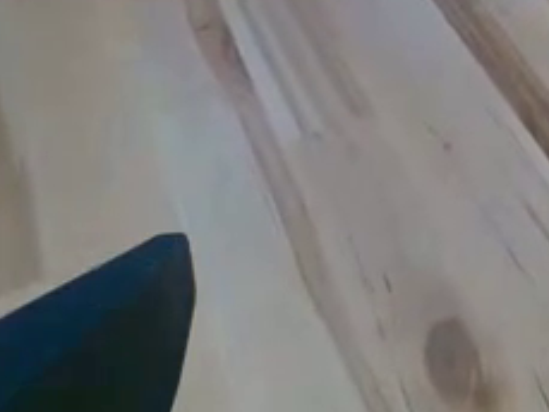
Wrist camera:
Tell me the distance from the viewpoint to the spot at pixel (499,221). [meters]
0.265 meters.

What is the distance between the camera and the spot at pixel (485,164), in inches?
11.0 inches.

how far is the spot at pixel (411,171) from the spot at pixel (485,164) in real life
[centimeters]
2.8 centimeters.

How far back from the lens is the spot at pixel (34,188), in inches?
12.5 inches.

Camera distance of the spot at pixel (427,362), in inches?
9.5 inches.

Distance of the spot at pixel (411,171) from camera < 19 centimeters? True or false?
False.

